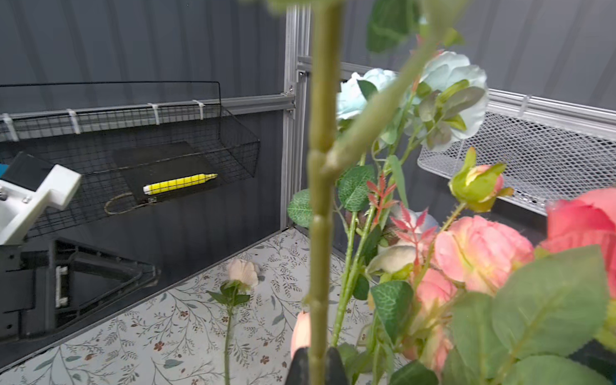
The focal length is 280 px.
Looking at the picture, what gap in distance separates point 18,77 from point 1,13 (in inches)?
2.97

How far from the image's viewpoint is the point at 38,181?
256mm

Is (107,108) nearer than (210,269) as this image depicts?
Yes

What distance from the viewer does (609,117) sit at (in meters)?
0.360

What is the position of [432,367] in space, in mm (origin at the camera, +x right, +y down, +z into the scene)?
(81, 106, 173)

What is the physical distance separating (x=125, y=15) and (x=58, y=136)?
217 mm

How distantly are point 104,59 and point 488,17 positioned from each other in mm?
637

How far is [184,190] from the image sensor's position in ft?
1.669

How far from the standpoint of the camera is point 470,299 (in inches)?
6.37

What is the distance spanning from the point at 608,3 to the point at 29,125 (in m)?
0.821

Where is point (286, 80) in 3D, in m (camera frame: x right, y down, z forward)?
(-0.055, -0.282, 0.768)

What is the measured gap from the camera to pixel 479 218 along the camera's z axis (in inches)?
7.01

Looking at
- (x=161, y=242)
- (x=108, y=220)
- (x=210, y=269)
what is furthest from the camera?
(x=210, y=269)

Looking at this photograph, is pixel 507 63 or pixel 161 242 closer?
pixel 507 63

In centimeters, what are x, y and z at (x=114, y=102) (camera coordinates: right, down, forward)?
(-34.2, -15.0, 51.8)

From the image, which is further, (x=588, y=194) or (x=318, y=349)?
(x=588, y=194)

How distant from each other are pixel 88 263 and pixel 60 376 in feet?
1.415

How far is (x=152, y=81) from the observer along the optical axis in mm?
541

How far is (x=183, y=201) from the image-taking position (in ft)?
2.251

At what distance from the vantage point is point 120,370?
49.9 centimetres

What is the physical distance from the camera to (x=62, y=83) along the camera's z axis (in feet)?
1.476

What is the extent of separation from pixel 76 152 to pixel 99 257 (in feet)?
1.184

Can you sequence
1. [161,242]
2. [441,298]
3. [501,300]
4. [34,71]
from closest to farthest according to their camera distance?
[501,300], [441,298], [34,71], [161,242]
